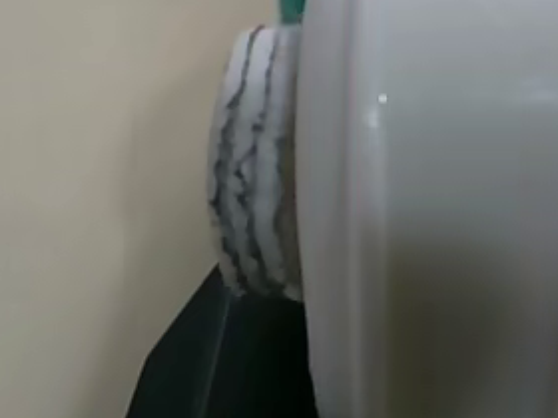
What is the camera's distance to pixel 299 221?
59 millimetres

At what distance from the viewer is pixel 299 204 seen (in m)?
0.059

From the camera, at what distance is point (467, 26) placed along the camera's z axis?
55 millimetres

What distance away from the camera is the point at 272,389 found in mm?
63

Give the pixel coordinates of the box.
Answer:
(533,182)

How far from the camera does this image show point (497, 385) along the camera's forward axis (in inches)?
2.17

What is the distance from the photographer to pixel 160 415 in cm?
6.5

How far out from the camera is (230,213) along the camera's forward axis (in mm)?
65

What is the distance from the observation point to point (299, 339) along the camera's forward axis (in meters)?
0.066
